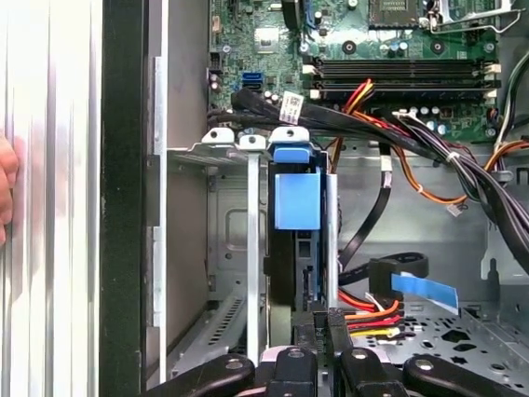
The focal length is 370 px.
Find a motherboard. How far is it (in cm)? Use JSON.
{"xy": [309, 23], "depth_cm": 30.4}
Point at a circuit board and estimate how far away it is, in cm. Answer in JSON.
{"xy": [363, 1], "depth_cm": 31.5}
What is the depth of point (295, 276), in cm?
17.7
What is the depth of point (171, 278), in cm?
22.5
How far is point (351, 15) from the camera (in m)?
0.32
